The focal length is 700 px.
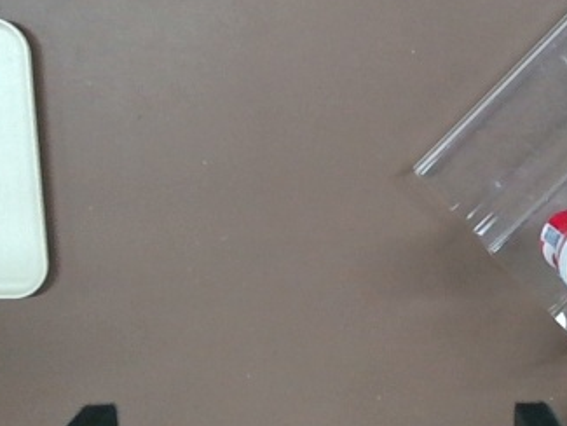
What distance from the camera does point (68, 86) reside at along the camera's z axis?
0.64 m

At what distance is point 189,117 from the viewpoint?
2.069 feet

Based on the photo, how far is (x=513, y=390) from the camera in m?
0.64

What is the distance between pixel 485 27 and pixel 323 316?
300 mm

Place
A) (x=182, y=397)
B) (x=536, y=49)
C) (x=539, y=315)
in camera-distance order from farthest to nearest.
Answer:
1. (x=182, y=397)
2. (x=539, y=315)
3. (x=536, y=49)

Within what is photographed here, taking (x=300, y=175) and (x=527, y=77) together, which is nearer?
(x=527, y=77)

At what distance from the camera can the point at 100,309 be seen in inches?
26.79

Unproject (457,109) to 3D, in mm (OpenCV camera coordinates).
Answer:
(153, -91, 593)

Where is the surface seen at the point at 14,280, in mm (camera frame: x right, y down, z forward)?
(-246, 61, 683)

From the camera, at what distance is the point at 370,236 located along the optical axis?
62.8cm

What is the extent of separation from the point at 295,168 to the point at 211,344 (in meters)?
0.19

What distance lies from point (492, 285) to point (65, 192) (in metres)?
0.40

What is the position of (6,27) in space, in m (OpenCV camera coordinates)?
(-0.241, -0.164, 0.634)

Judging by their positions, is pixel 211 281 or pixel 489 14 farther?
pixel 211 281

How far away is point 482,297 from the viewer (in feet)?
2.05

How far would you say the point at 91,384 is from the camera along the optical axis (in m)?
0.70

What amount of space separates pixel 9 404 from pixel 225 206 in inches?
11.44

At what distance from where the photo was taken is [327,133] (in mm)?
615

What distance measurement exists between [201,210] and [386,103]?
0.19 metres

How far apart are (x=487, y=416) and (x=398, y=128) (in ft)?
0.94

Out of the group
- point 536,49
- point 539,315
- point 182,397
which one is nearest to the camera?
point 536,49

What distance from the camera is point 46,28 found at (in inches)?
24.92
